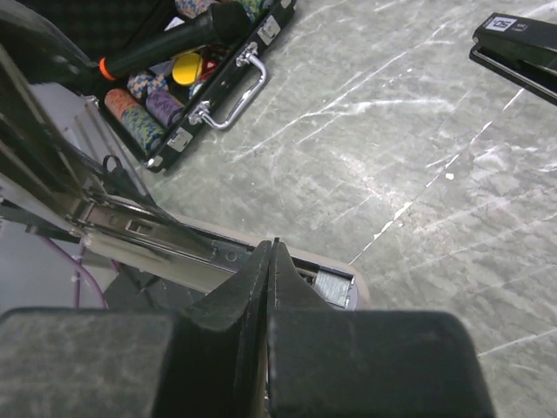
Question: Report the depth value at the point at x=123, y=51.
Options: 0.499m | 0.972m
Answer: 0.499m

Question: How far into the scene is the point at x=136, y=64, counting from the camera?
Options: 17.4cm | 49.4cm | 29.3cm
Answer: 49.4cm

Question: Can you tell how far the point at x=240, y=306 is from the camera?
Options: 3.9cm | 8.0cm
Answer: 8.0cm

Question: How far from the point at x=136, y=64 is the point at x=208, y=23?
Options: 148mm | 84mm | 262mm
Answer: 148mm

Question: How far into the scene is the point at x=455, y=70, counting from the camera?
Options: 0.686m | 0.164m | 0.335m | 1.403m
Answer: 0.335m

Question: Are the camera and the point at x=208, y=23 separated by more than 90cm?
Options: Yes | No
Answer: No

